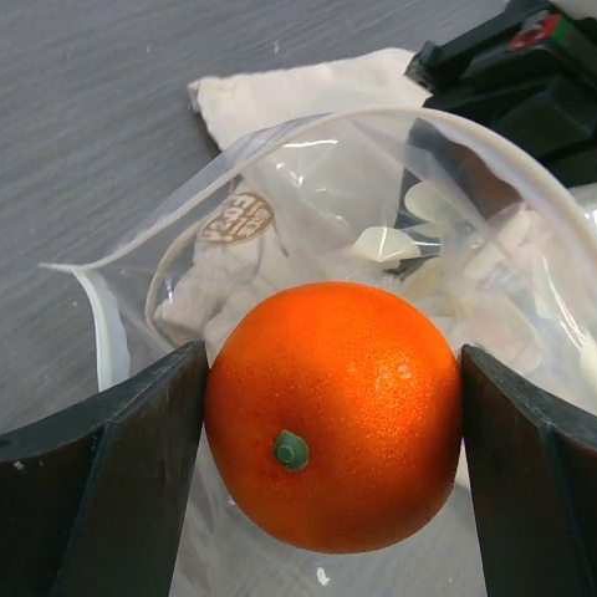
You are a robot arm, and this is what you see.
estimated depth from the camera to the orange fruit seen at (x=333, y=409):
4.4 inches
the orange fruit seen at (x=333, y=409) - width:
2.6 inches
